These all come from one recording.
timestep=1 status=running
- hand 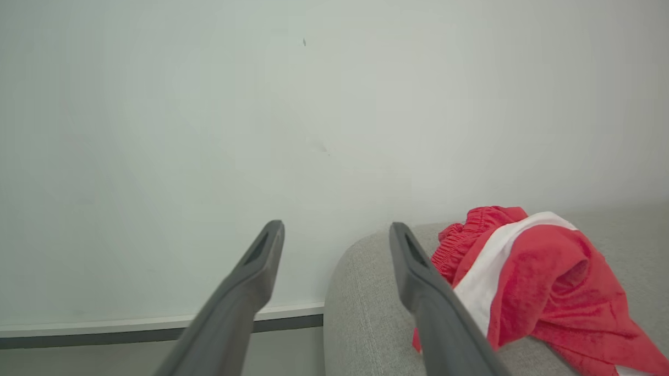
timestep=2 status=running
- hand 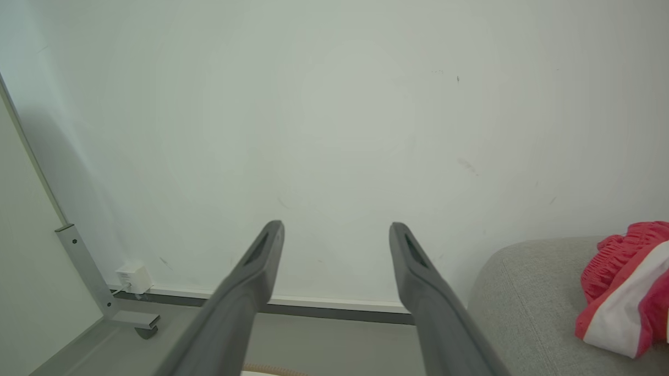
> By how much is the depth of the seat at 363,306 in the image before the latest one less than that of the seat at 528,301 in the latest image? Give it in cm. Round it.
4
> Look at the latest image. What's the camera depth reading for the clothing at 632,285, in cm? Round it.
22
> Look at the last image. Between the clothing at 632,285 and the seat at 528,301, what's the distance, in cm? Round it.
12
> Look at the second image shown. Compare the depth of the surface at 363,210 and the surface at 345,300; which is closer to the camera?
surface at 363,210
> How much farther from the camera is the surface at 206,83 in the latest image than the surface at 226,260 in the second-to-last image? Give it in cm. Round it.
8
